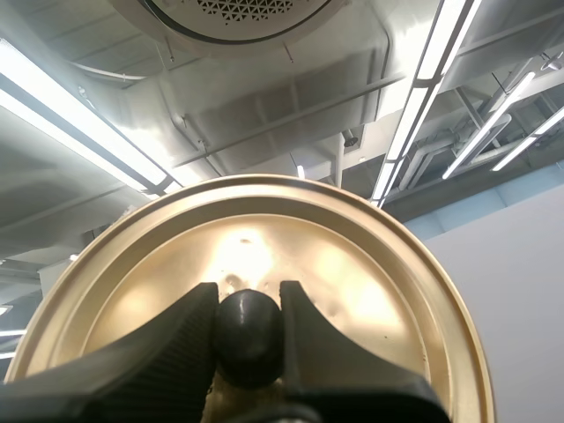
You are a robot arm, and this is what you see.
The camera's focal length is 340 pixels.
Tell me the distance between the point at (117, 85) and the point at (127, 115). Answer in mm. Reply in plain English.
The point at (117, 85) and the point at (127, 115) sit about 293 mm from each other.
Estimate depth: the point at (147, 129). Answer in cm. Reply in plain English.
The point at (147, 129) sits 211.4 cm from the camera.
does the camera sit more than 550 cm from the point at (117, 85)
No.
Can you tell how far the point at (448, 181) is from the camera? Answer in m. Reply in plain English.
Along the camera's viewing axis, the point at (448, 181) is 5.164 m out.
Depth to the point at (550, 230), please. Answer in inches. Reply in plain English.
From where the picture was taken, the point at (550, 230) is about 21.3 in away.
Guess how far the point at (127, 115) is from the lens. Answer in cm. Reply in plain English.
The camera sees the point at (127, 115) at a depth of 217.2 cm.
